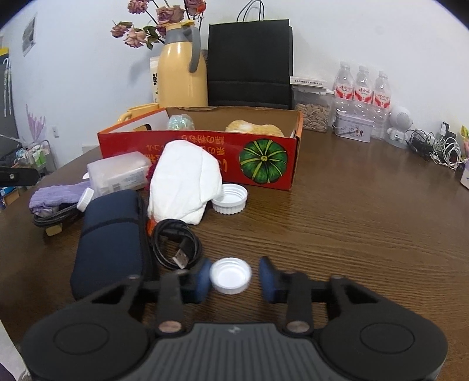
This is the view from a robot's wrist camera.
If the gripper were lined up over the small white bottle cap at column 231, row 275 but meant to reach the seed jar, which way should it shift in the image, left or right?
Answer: Right
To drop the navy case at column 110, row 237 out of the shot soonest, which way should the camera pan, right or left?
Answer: Right
